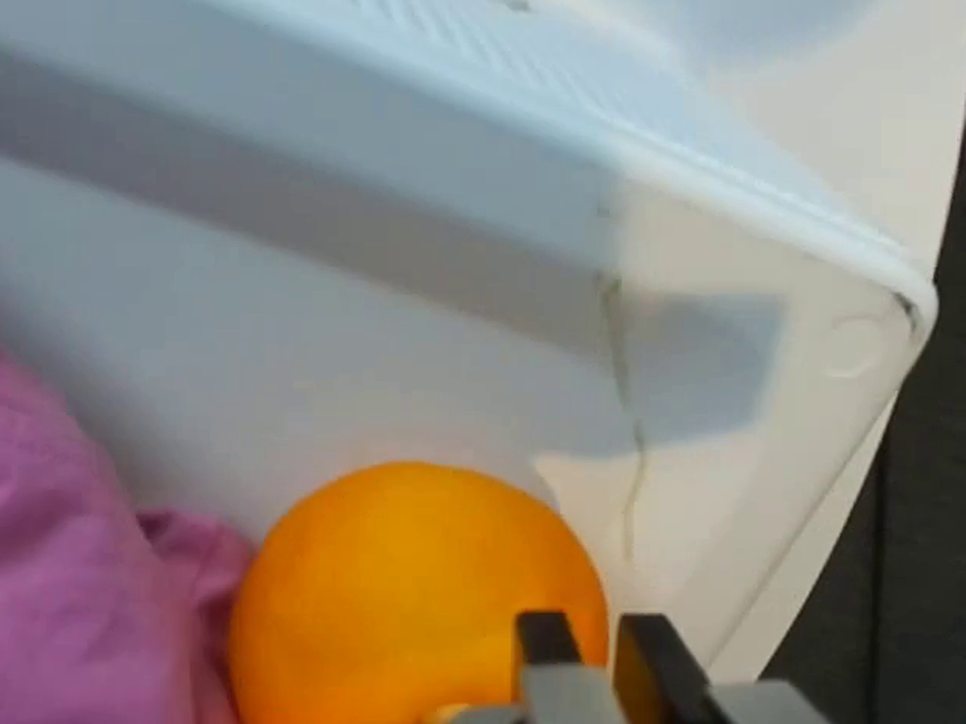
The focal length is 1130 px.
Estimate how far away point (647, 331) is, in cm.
22.6
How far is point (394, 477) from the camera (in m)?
0.236
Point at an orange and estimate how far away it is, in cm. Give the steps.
Pixel: (389, 588)
Edge pixels: (232, 695), (565, 522)
Span in the image = sqrt((565 - 232)^2 + (695 - 522)^2) = 375 px
Actual span ≈ 8.0 cm
Distance from the camera = focal length * actual span / span in the image = 1130 * 8.0 / 375 = 24.1 cm
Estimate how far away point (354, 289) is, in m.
0.215
